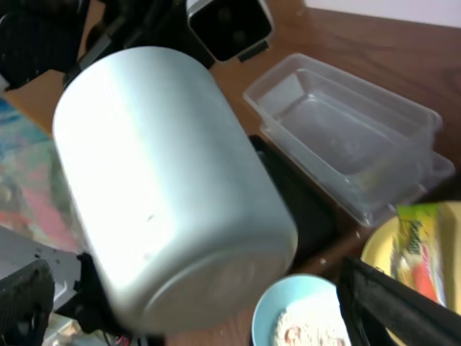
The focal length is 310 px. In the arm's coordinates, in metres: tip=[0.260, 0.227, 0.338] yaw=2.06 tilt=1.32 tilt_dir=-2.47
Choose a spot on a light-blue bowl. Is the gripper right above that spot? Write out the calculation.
Light-blue bowl: at (295, 287)
Spot straight below the gripper: (188, 286)
Gap right in the image ≈ -0.046 m, ignoring height (the point only appears right of the landing spot because of the viewpoint)
Gap up in the image ≈ 0.143 m
Image right, in the arm's axes = (cos(yaw), sin(yaw)) = (cos(2.06), sin(2.06)) = (-0.470, 0.883)
Image up, in the arm's axes = (-sin(yaw), cos(yaw)) = (-0.883, -0.470)
Move = gap right × image right + gap up × image up = -0.046 × (-0.470, 0.883) + 0.143 × (-0.883, -0.470) = (-0.105, -0.108) m
Target = tip + move = (0.260, 0.227) + (-0.105, -0.108) = (0.155, 0.119) m
Distance to move = √((-0.105)² + (-0.108)²) = 0.151 m
Lined up (within 0.02 m)? 0.151 ≥ 0.02, so no
